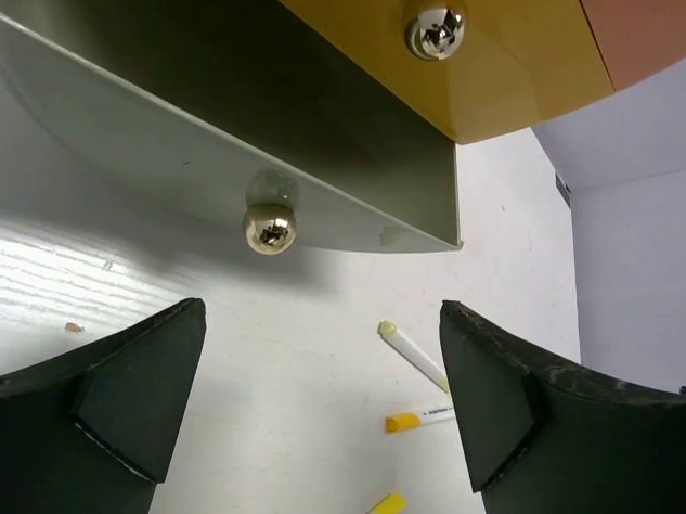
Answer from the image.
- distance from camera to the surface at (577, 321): 82.0 cm
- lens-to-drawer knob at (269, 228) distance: 17.5 cm
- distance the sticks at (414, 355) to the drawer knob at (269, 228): 22.8 cm
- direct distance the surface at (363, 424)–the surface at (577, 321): 67.9 cm
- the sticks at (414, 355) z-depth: 36.1 cm
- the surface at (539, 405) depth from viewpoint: 7.7 cm
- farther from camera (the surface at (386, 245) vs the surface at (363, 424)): the surface at (363, 424)
